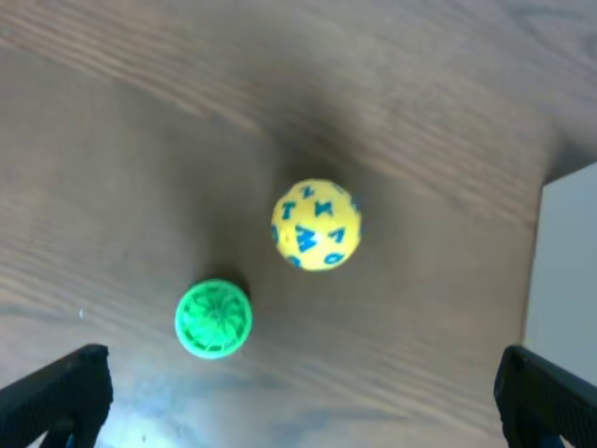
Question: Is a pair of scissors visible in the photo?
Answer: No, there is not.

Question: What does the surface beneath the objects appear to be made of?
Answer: Wood, or a wood-grain material

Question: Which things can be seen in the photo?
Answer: A yellow ball with blue letters, a round green object, part of a pale box-like object, and black gripper fingers

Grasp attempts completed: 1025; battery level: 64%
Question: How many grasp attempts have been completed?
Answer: 1025 grasp attempts

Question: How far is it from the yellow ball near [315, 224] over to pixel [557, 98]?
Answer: About 330 millimetres

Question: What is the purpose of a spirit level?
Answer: A spirit level is used to check whether a surface is perfectly horizontal or vertical.

